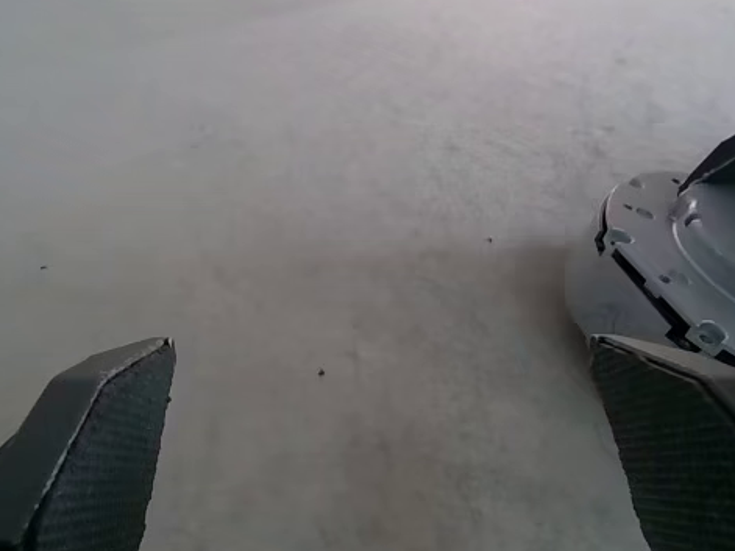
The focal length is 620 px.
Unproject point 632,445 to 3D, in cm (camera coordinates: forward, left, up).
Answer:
(9.1, -3.8, -2.5)

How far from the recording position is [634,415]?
0.292 ft

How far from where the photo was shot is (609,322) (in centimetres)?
14.3

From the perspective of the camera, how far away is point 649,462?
84 millimetres

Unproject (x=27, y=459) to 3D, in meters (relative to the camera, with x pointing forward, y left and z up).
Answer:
(0.058, 0.034, -0.018)

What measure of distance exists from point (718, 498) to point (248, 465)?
72 millimetres

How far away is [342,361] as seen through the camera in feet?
0.44

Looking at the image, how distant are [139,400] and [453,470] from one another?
0.06 meters

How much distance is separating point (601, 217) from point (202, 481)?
11.5 centimetres

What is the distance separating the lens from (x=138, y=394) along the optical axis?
8.2 cm

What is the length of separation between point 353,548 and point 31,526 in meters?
0.06

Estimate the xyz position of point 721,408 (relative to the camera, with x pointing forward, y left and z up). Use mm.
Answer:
(70, -39, -15)

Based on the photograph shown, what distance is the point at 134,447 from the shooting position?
0.08 m

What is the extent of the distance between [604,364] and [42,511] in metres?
0.08

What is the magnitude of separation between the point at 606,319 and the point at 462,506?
0.06 meters

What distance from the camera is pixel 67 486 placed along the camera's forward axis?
58mm

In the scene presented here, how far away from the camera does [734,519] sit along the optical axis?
2.63 inches

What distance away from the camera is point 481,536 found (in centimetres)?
10.9
